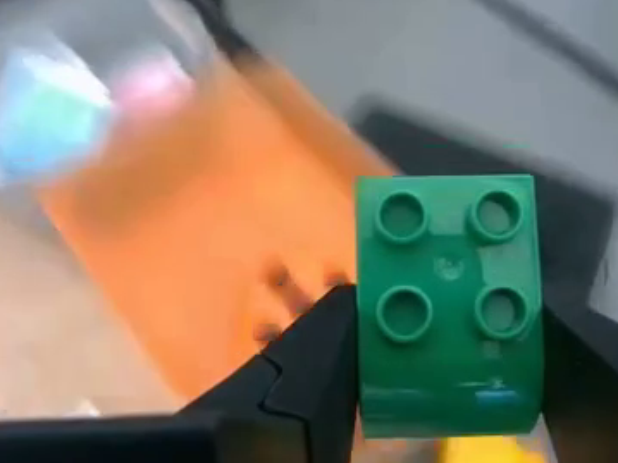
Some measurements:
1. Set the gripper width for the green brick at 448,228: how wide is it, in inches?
1.2
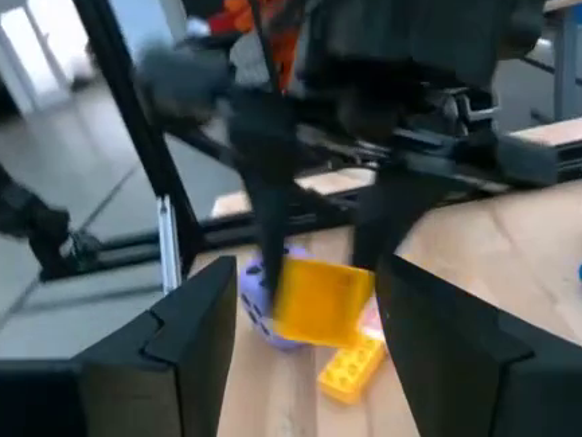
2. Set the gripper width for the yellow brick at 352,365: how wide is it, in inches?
1.4
